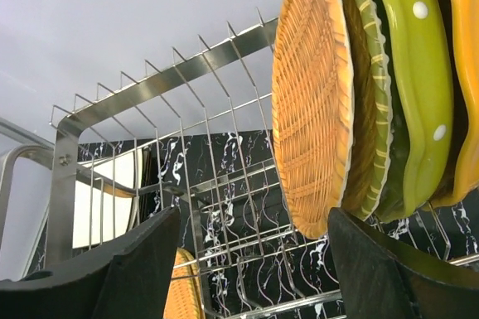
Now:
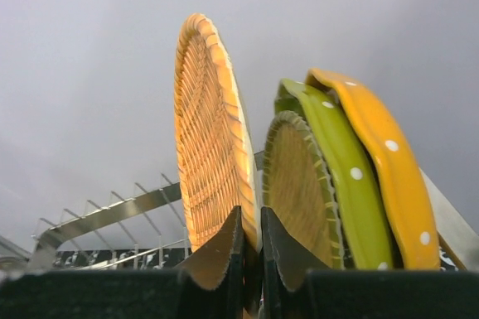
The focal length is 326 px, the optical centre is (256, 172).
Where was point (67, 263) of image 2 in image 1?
[96, 154]
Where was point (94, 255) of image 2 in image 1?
[120, 145]
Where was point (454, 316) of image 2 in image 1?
on the gripper
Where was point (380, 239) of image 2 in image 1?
[442, 95]
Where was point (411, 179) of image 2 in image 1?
out of view
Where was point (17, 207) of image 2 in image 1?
[34, 101]
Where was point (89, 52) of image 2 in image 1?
out of view
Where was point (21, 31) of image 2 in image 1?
out of view
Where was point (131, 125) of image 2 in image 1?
out of view
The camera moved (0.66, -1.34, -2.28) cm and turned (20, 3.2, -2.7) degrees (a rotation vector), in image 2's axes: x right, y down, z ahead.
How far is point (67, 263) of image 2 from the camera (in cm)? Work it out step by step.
Same point in image 1: (96, 154)
Lens distortion: small
Without the rotation = (96, 154) rotated by (-20, -3.2, 2.7) degrees = (64, 263)
Shift in x = 64 - 67 = -3 px, too small to triangulate
Estimated depth ~ 83.6 cm
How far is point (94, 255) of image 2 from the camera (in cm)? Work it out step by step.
Same point in image 1: (120, 145)
Lens distortion: small
Without the rotation = (120, 145) rotated by (-20, -3.2, 2.7) degrees = (92, 254)
Shift in x = 92 - 94 = -2 px, too small to triangulate
Estimated depth ~ 82.8 cm
